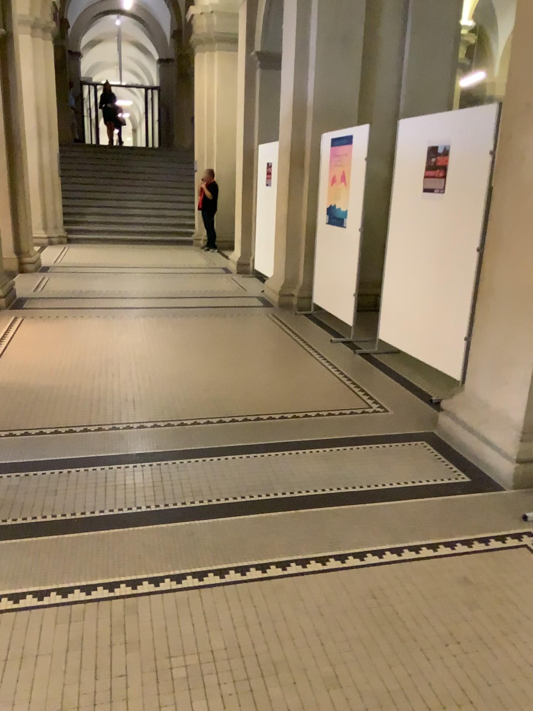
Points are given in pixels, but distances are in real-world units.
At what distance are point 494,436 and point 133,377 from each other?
8.17 feet

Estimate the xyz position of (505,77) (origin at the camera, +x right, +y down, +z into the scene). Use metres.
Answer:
(1.21, -1.37, 2.98)

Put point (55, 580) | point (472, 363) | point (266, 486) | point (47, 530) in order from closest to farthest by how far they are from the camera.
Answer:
point (55, 580) → point (47, 530) → point (266, 486) → point (472, 363)

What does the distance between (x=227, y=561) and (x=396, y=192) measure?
11.5ft

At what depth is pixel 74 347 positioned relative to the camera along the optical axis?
16.3 feet

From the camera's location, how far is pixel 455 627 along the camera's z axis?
199cm

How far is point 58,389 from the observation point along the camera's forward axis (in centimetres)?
404

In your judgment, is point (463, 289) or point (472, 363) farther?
point (463, 289)

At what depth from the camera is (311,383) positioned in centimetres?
432

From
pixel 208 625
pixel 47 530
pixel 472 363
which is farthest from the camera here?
pixel 472 363

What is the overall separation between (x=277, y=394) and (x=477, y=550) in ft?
6.27

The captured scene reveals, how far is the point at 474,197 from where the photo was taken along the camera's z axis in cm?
389

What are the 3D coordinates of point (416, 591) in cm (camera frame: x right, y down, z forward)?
(55, 89, 216)

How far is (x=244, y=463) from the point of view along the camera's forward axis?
312 centimetres

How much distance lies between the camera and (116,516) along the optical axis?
2.54 m

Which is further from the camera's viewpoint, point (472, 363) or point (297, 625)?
point (472, 363)

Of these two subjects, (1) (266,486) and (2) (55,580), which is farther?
(1) (266,486)

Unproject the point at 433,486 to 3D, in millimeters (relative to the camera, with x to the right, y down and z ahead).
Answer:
(833, 688, 2928)

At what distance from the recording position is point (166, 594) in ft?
6.83

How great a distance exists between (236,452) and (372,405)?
1.11 metres

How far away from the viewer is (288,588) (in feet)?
7.01

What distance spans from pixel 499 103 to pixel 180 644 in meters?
2.95

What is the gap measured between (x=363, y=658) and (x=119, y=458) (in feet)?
5.57
